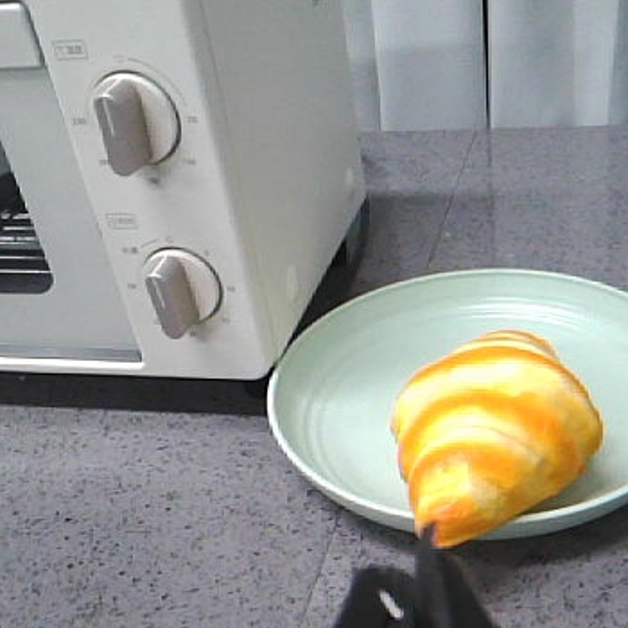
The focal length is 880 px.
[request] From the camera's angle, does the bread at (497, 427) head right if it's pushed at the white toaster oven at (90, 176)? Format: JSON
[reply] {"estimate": "no"}
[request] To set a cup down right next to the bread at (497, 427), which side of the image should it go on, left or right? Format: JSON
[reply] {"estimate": "right"}
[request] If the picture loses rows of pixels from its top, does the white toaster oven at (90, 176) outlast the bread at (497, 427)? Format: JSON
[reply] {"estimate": "no"}
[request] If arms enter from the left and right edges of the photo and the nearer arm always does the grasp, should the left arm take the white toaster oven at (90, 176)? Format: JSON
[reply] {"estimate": "yes"}
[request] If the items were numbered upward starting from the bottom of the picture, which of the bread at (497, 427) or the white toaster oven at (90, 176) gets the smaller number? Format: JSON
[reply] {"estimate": "the bread"}
